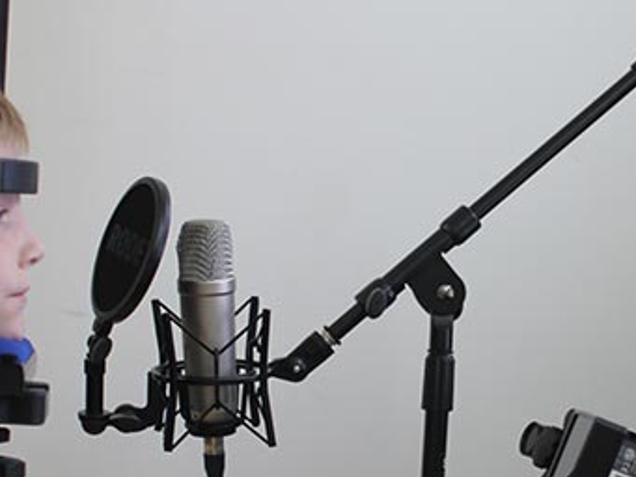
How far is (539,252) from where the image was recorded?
2.04m

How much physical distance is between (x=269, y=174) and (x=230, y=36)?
0.19 meters

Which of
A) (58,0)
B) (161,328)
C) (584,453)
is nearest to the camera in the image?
(584,453)

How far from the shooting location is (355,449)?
2028mm

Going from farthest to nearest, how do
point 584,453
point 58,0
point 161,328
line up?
point 58,0
point 161,328
point 584,453

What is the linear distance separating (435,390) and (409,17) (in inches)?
28.6

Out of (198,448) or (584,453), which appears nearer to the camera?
(584,453)

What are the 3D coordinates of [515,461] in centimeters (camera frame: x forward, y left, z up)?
(205, -28, -32)

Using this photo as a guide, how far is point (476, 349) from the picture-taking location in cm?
204

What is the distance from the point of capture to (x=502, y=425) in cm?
205

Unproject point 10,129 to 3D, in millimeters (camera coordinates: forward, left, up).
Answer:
(1216, 253, 90)

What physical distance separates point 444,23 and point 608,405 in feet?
1.91

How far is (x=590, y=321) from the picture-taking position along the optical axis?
2049 mm

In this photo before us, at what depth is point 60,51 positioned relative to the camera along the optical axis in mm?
1966

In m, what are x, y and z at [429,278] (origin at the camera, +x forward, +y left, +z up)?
(1.41, -0.11, -0.04)

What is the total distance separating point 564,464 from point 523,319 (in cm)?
93

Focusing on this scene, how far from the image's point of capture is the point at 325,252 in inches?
78.9

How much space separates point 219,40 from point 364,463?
61cm

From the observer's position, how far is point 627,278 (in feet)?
6.72

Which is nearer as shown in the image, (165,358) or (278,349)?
(165,358)

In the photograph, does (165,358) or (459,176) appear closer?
(165,358)

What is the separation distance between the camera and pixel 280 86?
1.99m

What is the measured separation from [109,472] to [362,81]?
639 millimetres
